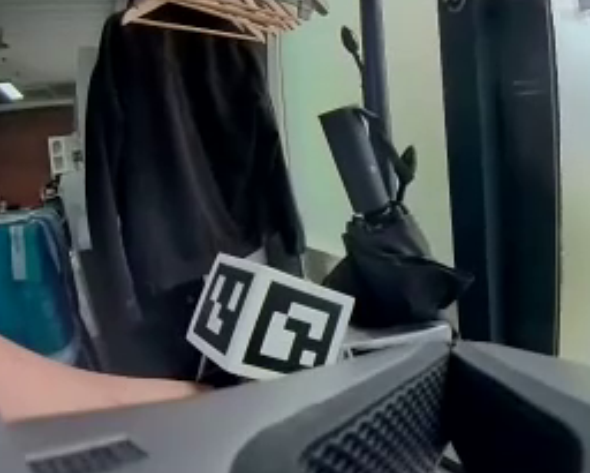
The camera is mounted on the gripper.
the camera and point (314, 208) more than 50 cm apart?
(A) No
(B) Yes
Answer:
(B) Yes
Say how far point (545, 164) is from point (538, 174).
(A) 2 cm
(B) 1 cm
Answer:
(A) 2 cm
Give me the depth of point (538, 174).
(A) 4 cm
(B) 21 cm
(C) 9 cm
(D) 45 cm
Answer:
(D) 45 cm
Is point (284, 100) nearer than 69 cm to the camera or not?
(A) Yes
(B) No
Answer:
(B) No
